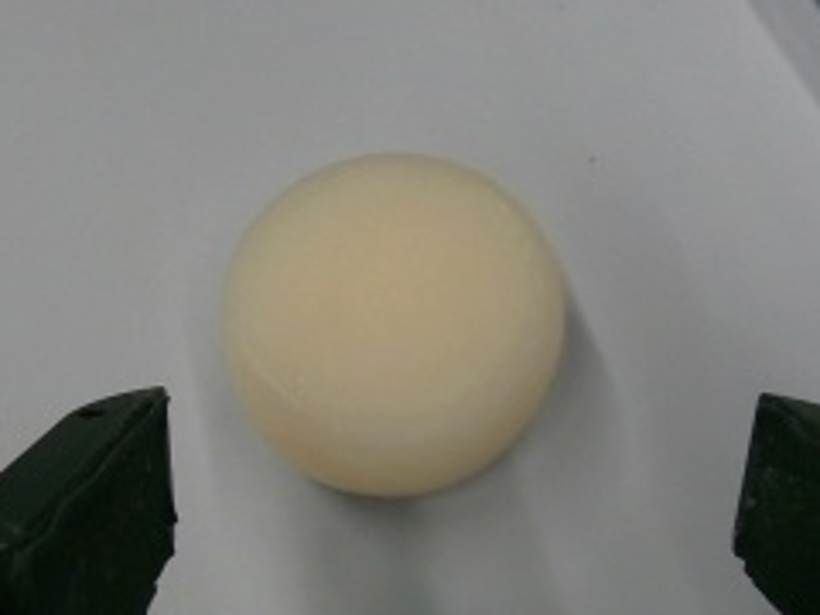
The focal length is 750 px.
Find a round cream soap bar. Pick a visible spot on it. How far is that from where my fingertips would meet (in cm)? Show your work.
Where the fingertips would meet: pixel (440, 415), depth ≈ 11.2 cm
Round cream soap bar: pixel (394, 285), depth ≈ 13.2 cm
Forward = object depth - fingertip depth = 13.2 - 11.2 = 2.0 cm
Right of the fingertips ≈ -0.6 cm
Down from the fingertips ≈ -2.2 cm
Distance = √(forward² + right² + down²) = √(2.0² + (-0.6)² + (-2.2)²) = 3.0 cm
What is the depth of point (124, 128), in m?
0.200
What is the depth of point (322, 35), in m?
0.207
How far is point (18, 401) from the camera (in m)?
0.172
